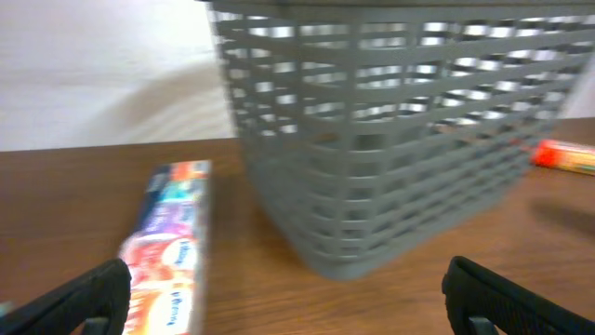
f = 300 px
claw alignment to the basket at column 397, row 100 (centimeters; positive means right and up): (+6, +3)
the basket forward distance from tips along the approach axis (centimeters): 12
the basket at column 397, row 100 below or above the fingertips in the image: above
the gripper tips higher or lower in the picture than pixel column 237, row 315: higher
